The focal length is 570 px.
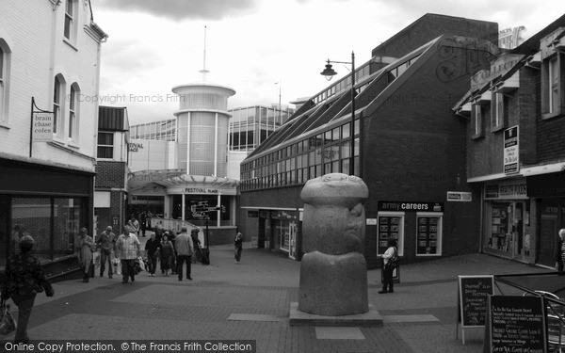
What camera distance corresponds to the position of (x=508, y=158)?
1947 cm

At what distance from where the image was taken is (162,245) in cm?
1936

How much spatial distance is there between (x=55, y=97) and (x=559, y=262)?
46.2 ft

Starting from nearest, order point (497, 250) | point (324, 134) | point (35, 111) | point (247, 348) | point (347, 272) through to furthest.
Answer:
point (247, 348), point (347, 272), point (35, 111), point (497, 250), point (324, 134)

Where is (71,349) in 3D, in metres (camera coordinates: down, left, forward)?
(2.47, 3.02, 8.13)

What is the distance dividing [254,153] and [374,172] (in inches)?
925

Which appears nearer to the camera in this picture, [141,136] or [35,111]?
[35,111]

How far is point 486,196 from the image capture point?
77.3 feet

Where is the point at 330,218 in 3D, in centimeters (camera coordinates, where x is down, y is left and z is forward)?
(78, -88, 1052)

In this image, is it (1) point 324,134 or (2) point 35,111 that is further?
(1) point 324,134

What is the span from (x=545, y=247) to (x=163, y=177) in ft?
95.5

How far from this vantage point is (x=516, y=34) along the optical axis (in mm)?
26234

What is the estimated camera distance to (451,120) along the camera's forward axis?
24.3m

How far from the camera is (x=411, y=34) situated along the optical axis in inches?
1231

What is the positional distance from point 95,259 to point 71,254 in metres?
2.19

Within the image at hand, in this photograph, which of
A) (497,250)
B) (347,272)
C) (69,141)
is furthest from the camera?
(497,250)

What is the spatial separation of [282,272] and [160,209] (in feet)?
143

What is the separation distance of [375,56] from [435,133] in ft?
41.1

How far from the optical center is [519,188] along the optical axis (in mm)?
19922

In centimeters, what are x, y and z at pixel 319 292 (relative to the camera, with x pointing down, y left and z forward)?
(212, -68, 1042)

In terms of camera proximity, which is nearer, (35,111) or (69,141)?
(35,111)

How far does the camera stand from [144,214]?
169ft

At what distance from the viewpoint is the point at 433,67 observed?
24422 millimetres
